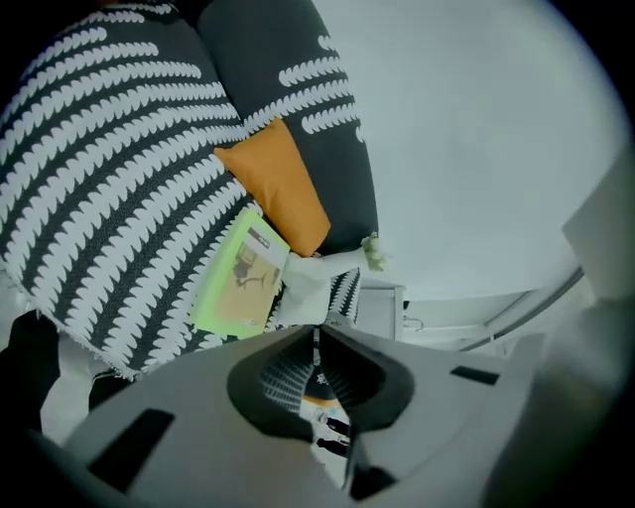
Can you measure the book at (238, 276) to pixel (344, 192)? No need to be exact.
Answer: 38 cm
Can you measure pixel (327, 321) to pixel (379, 182)? No need to be exact.
Answer: 52 cm
Can you measure pixel (294, 262) to pixel (252, 151)? No need to be exact.
Answer: 29 cm
Can you measure pixel (264, 182) to pixel (274, 290)? No need to be exact.
Answer: 24 cm
Depth of the book at (238, 276) from the viewer? No need to be exact.
Answer: 26 cm
Please report the distance between the lens and pixel (379, 182). No need to be exact.
Answer: 46 cm
Give me the depth of pixel (252, 151). No need to be exact.
Answer: 25 cm
